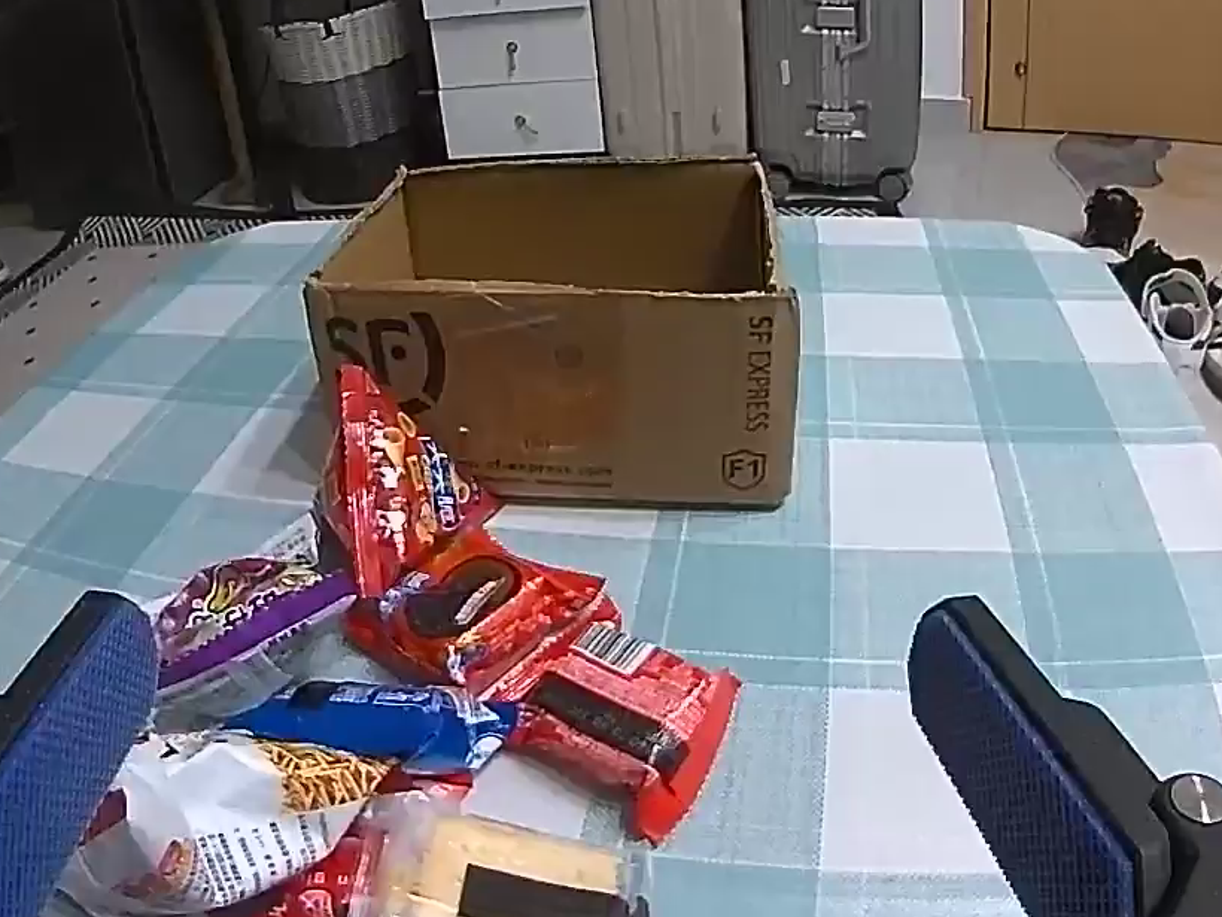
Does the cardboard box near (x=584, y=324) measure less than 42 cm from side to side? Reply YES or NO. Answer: YES
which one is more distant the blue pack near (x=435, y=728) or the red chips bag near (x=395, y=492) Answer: red chips bag
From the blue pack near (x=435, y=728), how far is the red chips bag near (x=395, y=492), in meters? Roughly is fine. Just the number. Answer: 0.13
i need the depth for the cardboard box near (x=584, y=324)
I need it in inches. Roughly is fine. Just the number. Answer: 15
